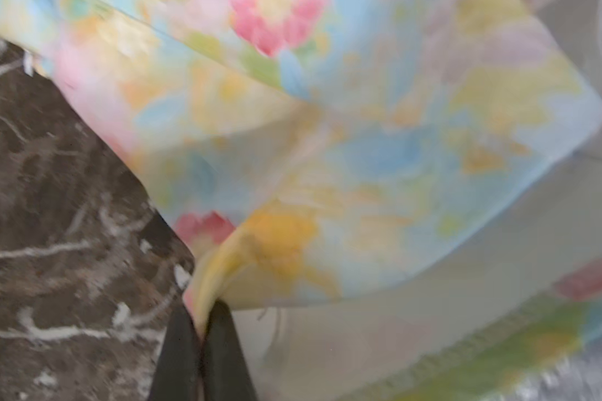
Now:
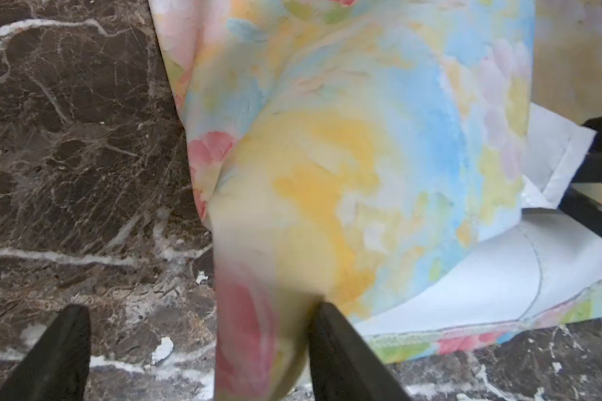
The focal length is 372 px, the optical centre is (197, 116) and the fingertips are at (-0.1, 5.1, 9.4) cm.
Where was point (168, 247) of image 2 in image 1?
[114, 225]
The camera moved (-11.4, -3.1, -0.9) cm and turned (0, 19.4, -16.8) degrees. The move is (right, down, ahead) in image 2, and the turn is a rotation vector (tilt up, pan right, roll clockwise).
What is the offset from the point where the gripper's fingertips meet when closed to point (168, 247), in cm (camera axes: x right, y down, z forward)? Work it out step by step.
Match in image 1: (114, 225)
Lens distortion: small
Corrected for the turn = (114, 225) rotated by (0, -19.4, 16.8) degrees = (-69, 189)
Shift in x = -69 - 168 = -237 px
Pixels from centre = -69 - 197 = -266 px
Depth = (focal length · move right - pixels from centre · move ahead) / shift = (372 · (-11.4) - (-266) · (-0.9)) / (-237) = (-4240.8 - 239.4) / (-237) = -4480.2 / (-237) = 18.9 cm
Right of the camera ≈ -1.5 cm
Down from the camera ≈ 6.2 cm
From the fingertips = (right, down, depth) - fingertips = (-1.5, 6.2, 18.9) - (-0.1, 5.1, 9.4) = (-1.4, 1.1, 9.5) cm
Between the fingers? no
